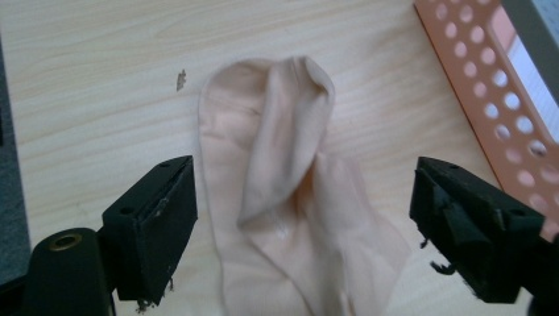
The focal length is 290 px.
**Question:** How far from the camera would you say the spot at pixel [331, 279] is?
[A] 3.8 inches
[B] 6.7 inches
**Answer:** [B]

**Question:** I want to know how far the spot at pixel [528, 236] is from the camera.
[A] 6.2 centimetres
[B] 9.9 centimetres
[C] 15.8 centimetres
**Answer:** [A]

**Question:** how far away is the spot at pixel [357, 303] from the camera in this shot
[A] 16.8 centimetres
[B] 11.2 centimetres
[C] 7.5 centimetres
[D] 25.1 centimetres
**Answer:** [A]

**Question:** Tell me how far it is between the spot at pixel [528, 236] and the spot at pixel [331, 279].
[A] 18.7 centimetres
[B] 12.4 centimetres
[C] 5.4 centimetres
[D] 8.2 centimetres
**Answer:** [B]

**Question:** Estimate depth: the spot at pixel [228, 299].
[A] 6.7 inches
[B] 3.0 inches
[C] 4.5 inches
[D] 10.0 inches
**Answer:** [A]

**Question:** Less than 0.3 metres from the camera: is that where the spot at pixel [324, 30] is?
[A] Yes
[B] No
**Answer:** [A]

